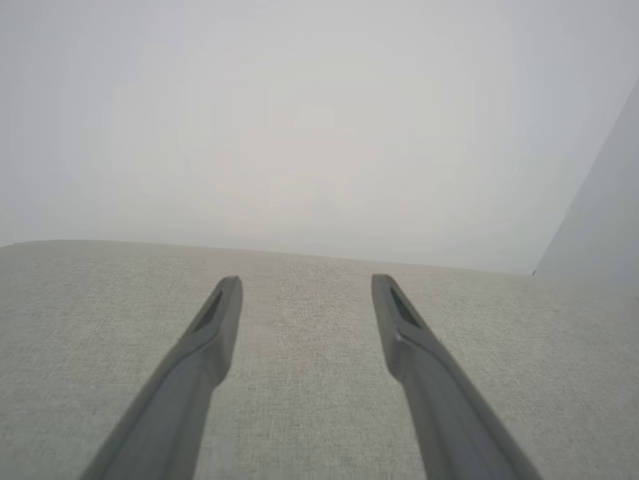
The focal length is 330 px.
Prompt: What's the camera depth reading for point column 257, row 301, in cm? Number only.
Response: 29.7

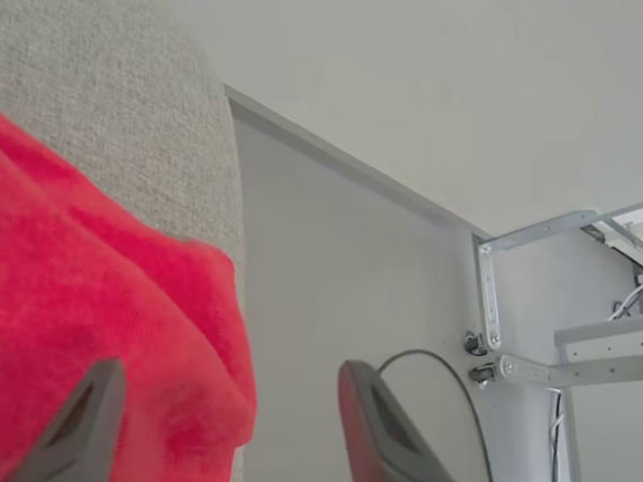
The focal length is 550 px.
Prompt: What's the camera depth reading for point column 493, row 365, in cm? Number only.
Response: 61.8

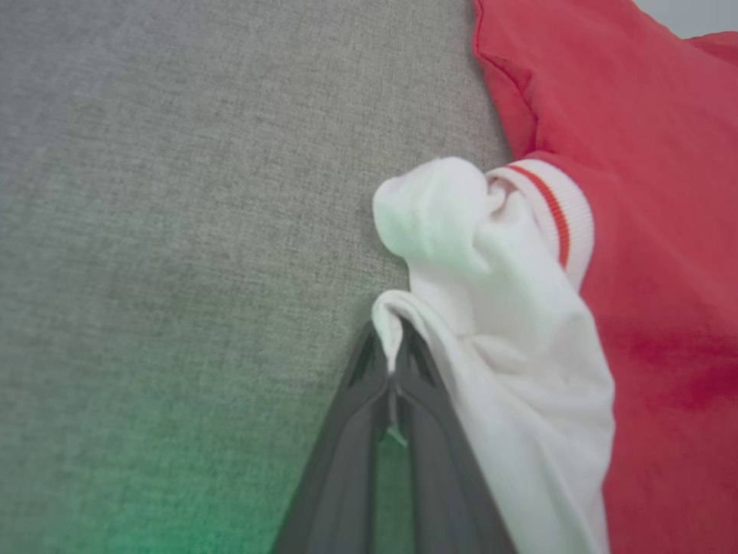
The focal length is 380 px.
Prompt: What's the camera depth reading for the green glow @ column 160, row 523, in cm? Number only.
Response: 8.0

